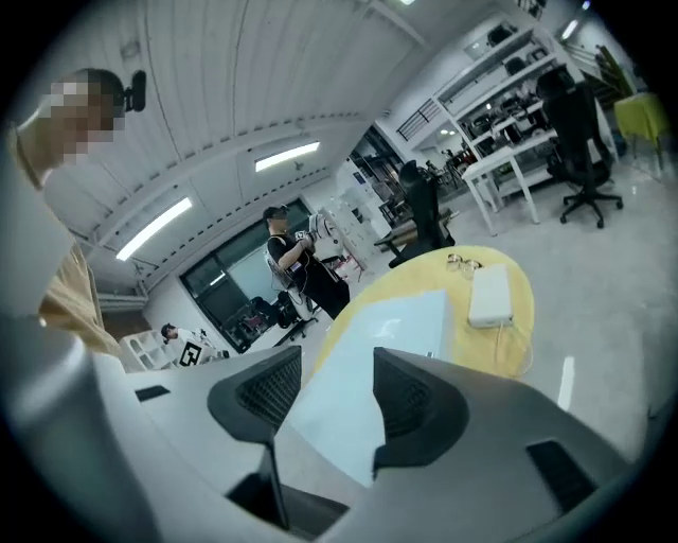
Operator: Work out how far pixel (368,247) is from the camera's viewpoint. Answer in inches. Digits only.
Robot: 152.3
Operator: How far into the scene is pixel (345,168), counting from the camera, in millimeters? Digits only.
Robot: 4568
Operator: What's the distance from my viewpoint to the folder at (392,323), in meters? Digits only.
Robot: 0.304
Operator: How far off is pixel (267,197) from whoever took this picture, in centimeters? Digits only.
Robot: 342.0
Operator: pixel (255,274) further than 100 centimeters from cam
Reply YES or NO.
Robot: YES
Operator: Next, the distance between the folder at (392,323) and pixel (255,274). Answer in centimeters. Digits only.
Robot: 375.7
